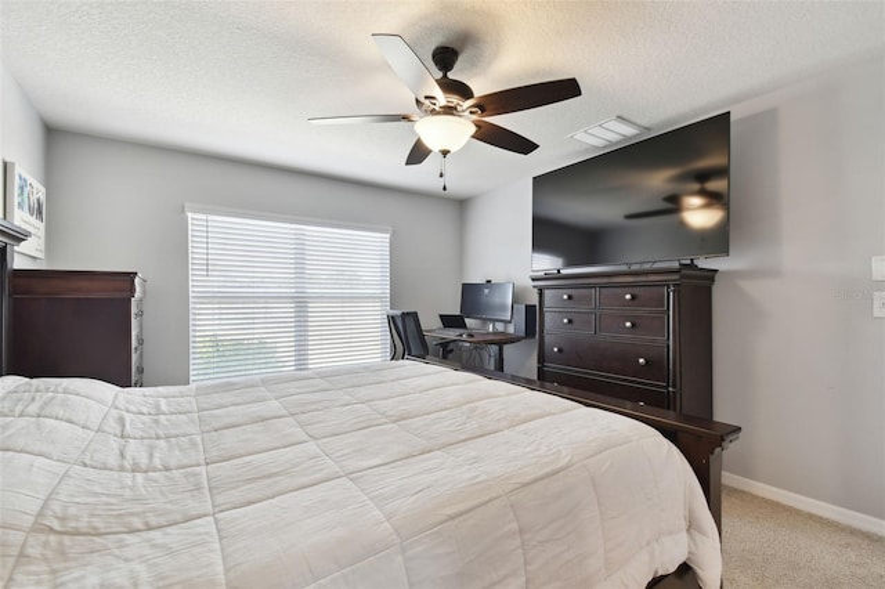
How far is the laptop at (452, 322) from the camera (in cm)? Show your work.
Edge pixels: (440, 321), (466, 321)
Physical size ~ 30.0 cm
Apparent size = 466 - 440 = 26 px
Focal length ~ 390 px
Distance from the camera = focal length * physical size / apparent size = 390 * 30.0 / 26 = 450.0 cm
